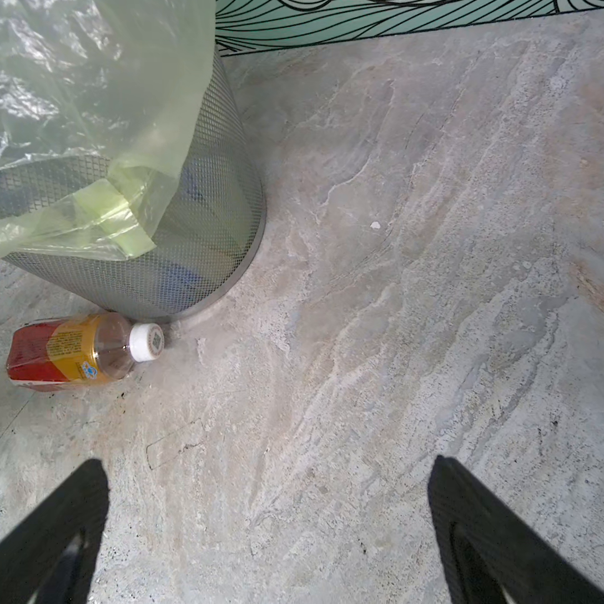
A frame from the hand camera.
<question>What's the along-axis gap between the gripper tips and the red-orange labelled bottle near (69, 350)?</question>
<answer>190 mm</answer>
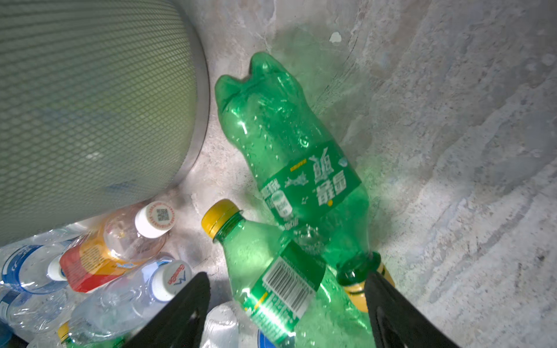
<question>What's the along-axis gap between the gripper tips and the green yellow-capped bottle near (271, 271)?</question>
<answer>23 mm</answer>
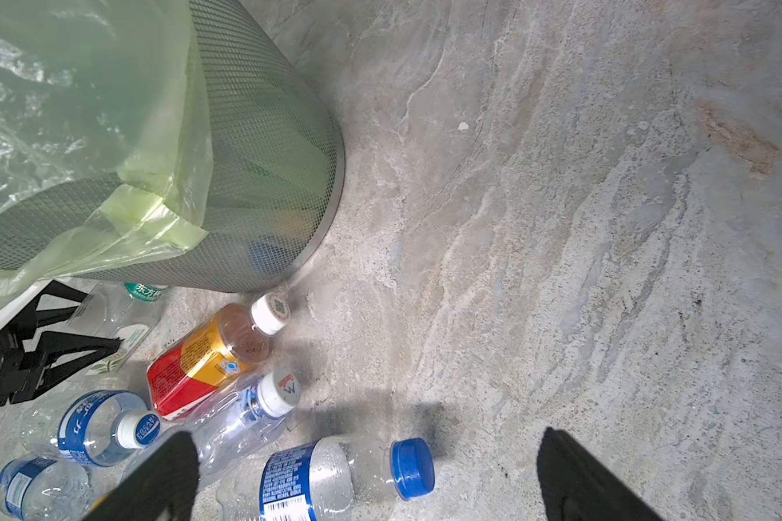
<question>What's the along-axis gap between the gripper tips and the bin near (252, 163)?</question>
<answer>188 mm</answer>
